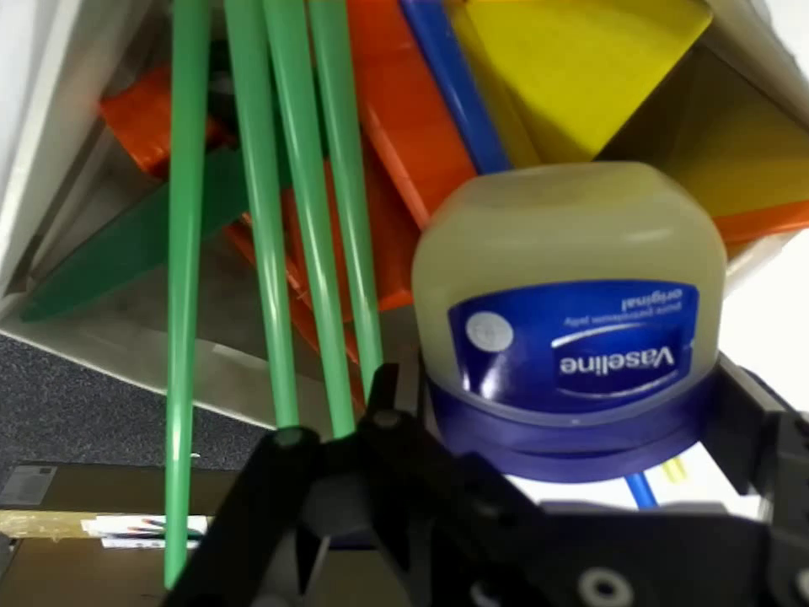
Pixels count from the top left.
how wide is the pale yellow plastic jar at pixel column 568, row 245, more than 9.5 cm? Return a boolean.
false
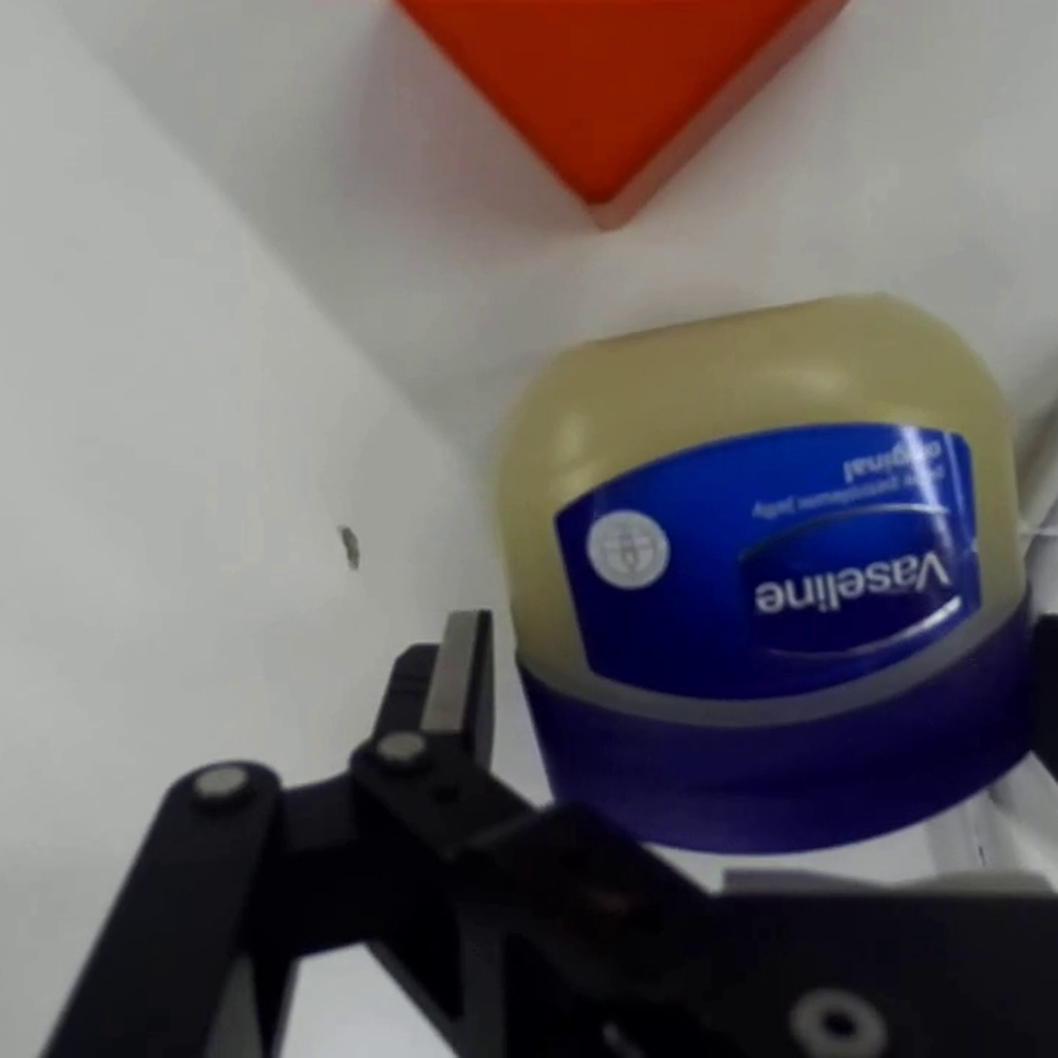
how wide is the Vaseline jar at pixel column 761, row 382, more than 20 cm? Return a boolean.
false
